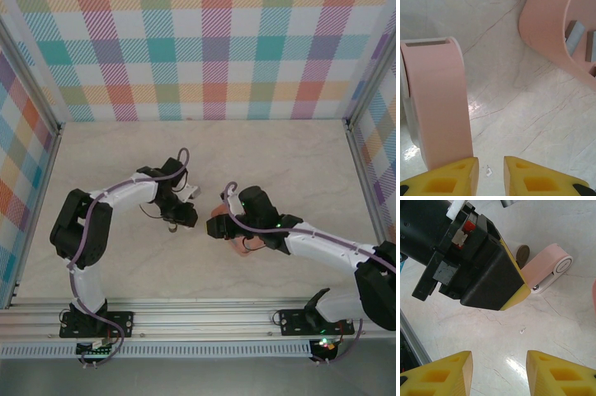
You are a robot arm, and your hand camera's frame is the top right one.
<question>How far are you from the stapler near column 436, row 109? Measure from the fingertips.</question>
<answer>41 mm</answer>
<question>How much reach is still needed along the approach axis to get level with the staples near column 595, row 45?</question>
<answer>87 mm</answer>
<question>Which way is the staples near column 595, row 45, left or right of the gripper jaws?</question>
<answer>right</answer>
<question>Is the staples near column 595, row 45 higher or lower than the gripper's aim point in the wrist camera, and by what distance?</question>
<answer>up 43 mm</answer>
